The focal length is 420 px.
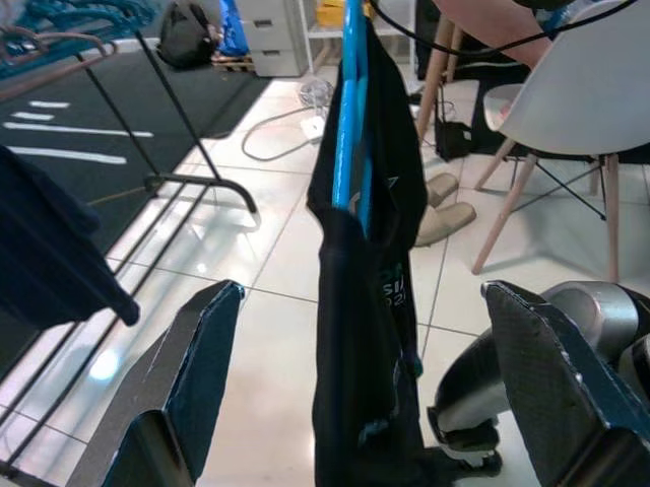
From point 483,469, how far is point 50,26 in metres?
1.37

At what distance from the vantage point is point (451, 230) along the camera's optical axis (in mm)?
1306

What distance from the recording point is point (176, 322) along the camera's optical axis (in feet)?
0.28

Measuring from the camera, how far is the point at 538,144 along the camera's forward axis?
881mm

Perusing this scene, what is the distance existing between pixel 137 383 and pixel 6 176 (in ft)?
2.99

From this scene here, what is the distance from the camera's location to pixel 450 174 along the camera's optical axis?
151.0 cm

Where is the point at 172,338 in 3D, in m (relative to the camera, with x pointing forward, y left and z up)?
(0.081, 0.031, -0.020)

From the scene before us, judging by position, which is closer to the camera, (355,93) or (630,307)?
(355,93)

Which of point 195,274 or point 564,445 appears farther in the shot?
point 195,274

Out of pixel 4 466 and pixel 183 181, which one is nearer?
pixel 4 466

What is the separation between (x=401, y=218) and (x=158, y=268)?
124.9 cm

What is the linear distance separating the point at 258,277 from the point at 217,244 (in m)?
0.23

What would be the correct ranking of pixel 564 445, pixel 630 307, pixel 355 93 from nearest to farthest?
1. pixel 564 445
2. pixel 355 93
3. pixel 630 307

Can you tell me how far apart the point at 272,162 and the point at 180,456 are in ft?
5.51

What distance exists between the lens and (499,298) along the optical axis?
0.10 meters

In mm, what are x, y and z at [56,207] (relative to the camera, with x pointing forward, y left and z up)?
(823, 550, 66)

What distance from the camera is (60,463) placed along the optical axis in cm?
98.4

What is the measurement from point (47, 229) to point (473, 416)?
865 millimetres

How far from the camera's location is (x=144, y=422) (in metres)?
0.07

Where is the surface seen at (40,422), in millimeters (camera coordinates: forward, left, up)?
(1030, 730, -464)

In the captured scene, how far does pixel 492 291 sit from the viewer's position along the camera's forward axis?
10.6 centimetres

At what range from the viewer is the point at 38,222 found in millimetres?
820

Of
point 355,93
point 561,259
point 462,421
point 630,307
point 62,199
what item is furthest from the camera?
point 561,259
